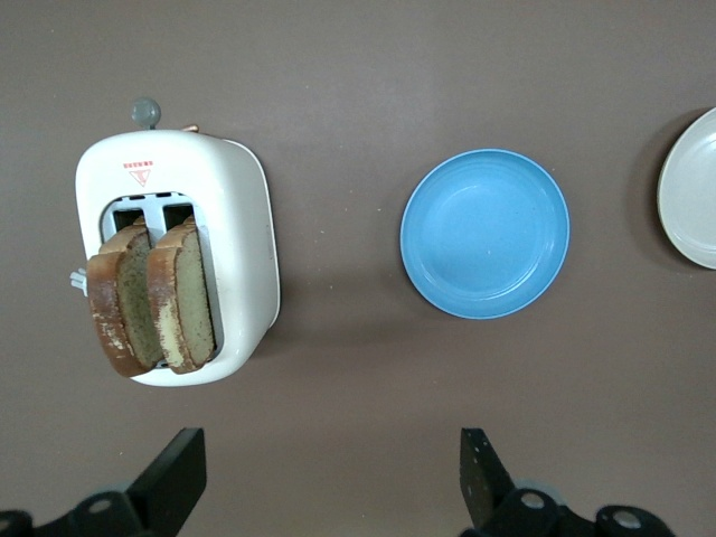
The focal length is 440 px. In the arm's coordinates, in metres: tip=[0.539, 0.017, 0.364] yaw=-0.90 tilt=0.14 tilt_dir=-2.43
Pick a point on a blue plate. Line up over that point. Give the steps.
Blue plate: at (486, 218)
Where the gripper would land: (351, 255)
Gap right in the picture ≈ 0.162 m
Gap up in the picture ≈ 0.042 m
Picture right, in the arm's axes = (cos(yaw), sin(yaw)) = (cos(-0.90), sin(-0.90)) = (0.622, -0.783)
Picture up, in the arm's axes = (-sin(yaw), cos(yaw)) = (0.783, 0.622)
Move = gap right * picture right + gap up * picture up = 0.162 * (0.622, -0.783) + 0.042 * (0.783, 0.622) = (0.134, -0.101) m
Goal = tip + move = (0.539, 0.017) + (0.134, -0.101) = (0.673, -0.084) m
Length of the move = sqrt(0.134^2 + (-0.101)^2) = 0.168 m
Lined up before the move (within 0.02 m)? 0.168 >= 0.02, so no
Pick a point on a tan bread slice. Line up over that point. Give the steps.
Tan bread slice: at (118, 269)
Where the gripper would land: (351, 255)
Gap right in the picture ≈ -0.159 m
Gap up in the picture ≈ 0.034 m, ignoring height (the point only appears below the landing spot because of the viewpoint)
Picture right, in the arm's axes = (cos(yaw), sin(yaw)) = (cos(-0.90), sin(-0.90)) = (0.622, -0.783)
Picture up, in the arm's axes = (-sin(yaw), cos(yaw)) = (0.783, 0.622)
Move = gap right * picture right + gap up * picture up = -0.159 * (0.622, -0.783) + 0.034 * (0.783, 0.622) = (-0.072, 0.146) m
Goal = tip + move = (0.539, 0.017) + (-0.072, 0.146) = (0.467, 0.163) m
Length of the move = sqrt((-0.072)^2 + 0.146^2) = 0.163 m
Lined up before the move (within 0.02 m)? 0.163 >= 0.02, so no
